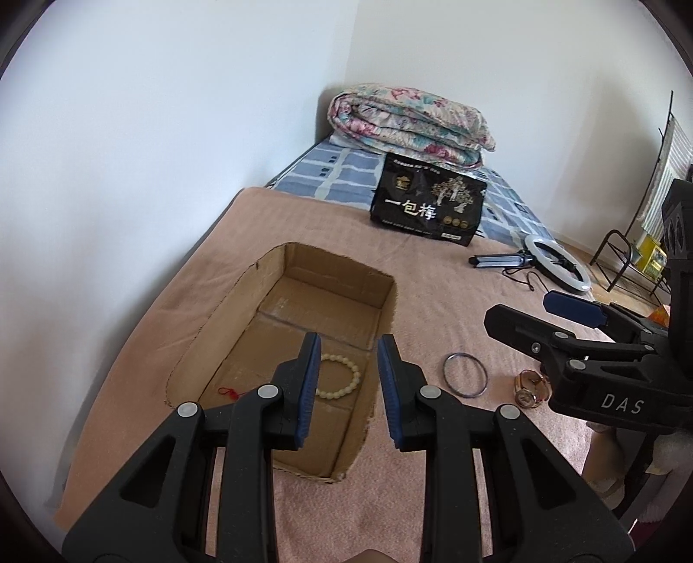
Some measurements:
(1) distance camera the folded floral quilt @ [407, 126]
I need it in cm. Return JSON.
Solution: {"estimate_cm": 98.5}
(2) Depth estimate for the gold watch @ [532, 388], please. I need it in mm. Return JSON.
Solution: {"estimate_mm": 295}
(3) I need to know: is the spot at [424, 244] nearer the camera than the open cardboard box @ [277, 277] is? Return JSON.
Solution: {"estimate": false}
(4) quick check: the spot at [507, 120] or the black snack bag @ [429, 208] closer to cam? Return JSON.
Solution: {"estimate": "black snack bag @ [429, 208]"}
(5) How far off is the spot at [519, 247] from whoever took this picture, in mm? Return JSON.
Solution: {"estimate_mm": 640}
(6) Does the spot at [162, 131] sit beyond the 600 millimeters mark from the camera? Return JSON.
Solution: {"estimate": false}
